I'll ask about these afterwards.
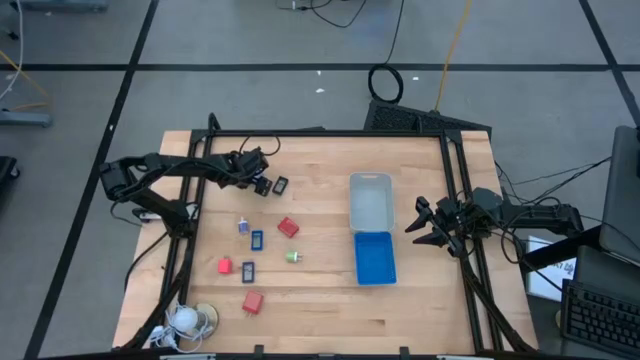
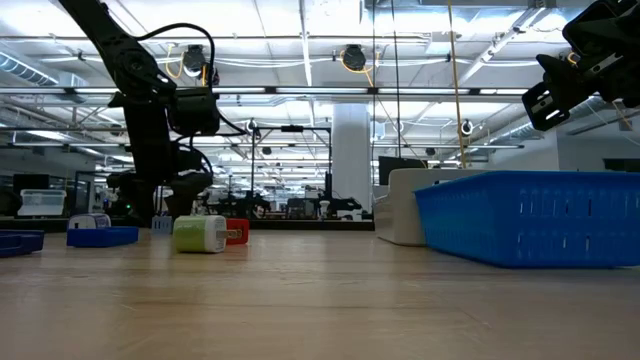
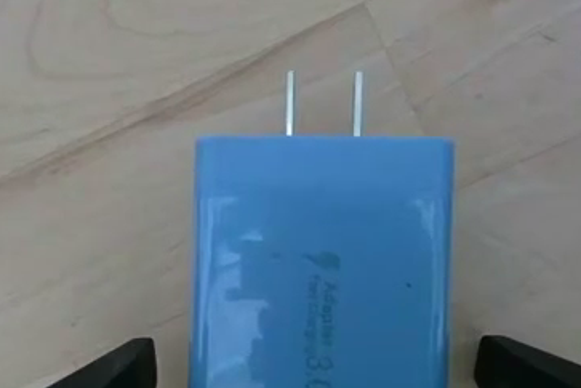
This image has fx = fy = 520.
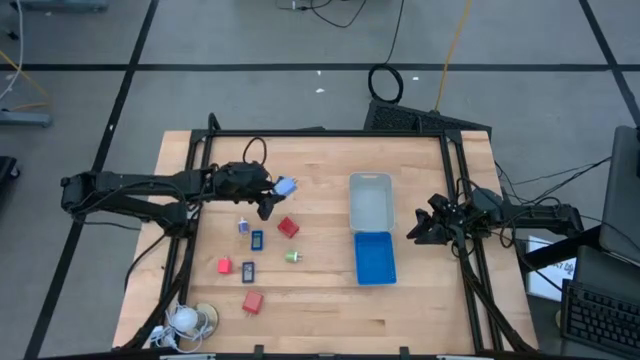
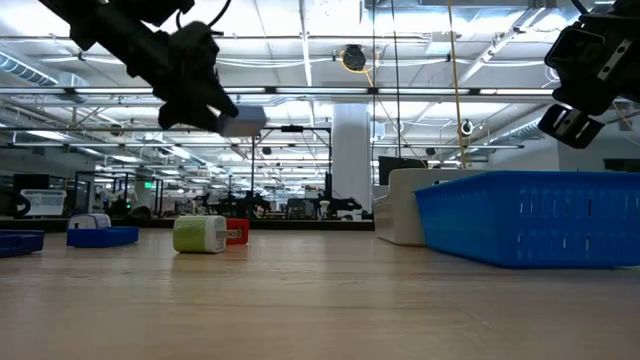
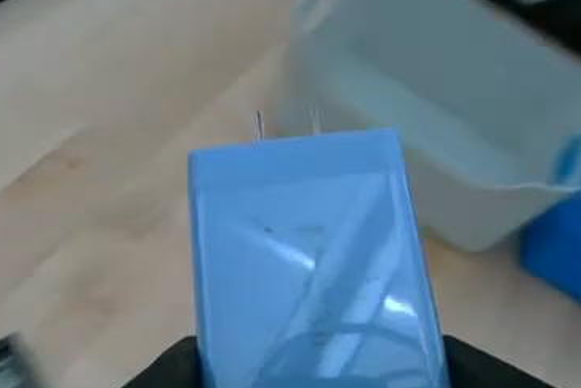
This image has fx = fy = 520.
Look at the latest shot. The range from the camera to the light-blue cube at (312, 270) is 9.8cm.
